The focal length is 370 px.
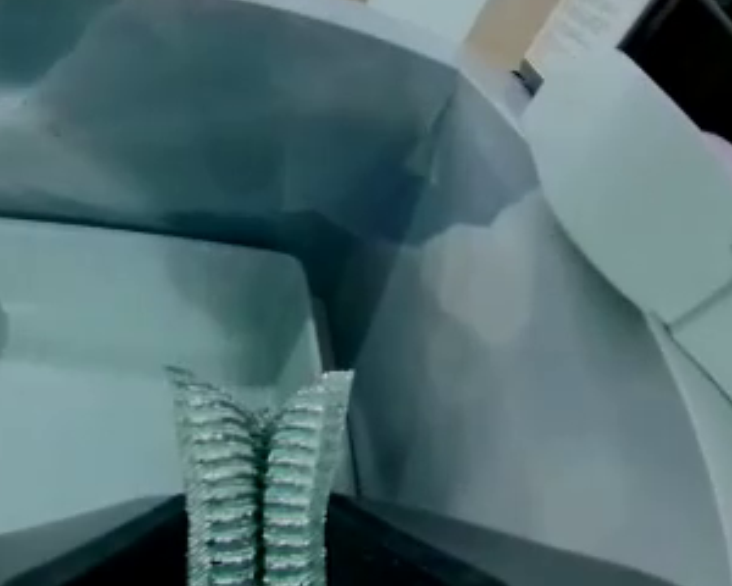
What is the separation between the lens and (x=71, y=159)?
0.101 m

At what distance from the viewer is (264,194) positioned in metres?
0.140

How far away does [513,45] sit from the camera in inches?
11.01

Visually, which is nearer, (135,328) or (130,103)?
(130,103)

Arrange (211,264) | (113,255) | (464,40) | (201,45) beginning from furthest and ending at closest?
(464,40), (211,264), (113,255), (201,45)

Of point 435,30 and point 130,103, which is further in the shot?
point 435,30

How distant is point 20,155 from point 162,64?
64 mm

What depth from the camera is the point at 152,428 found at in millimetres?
122

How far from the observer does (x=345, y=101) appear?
11.8 cm

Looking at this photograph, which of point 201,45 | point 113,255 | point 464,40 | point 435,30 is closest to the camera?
point 201,45

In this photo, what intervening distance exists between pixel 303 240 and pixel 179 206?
58 millimetres

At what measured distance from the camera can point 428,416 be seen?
11.9cm

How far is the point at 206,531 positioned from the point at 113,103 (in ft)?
0.430

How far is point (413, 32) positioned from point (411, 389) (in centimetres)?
13.4

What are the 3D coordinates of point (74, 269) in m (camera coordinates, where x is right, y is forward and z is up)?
(-0.115, 0.117, 0.011)

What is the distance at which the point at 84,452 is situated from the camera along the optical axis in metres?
0.103

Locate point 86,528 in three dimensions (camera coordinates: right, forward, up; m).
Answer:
(-0.054, 0.051, -0.049)

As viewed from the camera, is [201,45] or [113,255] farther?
[113,255]

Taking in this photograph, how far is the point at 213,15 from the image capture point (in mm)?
84

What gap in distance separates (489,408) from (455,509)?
0.106 feet

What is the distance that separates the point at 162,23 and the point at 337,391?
0.389ft

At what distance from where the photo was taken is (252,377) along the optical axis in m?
0.154

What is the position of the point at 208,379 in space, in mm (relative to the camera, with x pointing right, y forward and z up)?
(-67, 145, -38)
